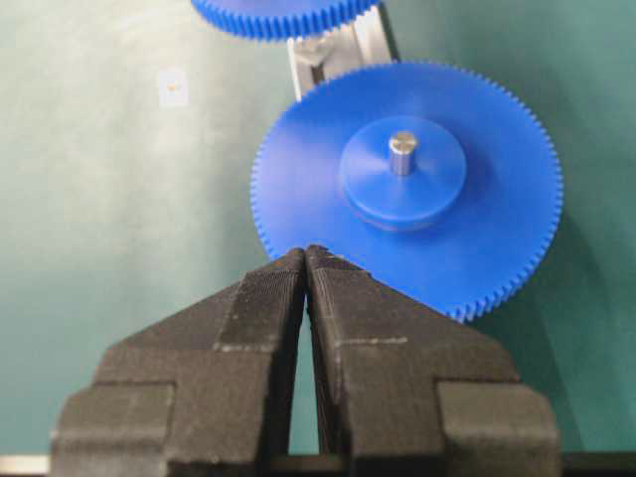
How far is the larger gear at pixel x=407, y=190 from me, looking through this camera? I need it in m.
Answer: 0.302m
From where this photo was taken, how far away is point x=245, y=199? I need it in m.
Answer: 0.383m
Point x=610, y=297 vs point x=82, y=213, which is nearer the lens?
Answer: Point x=610, y=297
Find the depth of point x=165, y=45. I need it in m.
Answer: 0.449m
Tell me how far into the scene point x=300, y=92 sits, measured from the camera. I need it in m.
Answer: 0.397m
